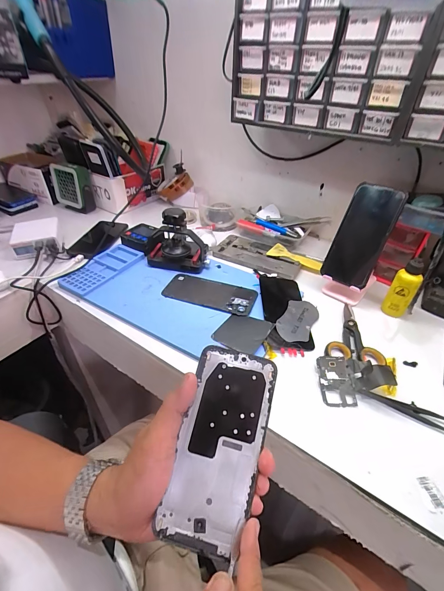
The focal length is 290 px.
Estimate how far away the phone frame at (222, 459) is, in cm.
25.5
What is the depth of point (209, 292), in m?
0.502
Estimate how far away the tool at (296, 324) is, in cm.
46.1
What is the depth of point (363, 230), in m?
0.470
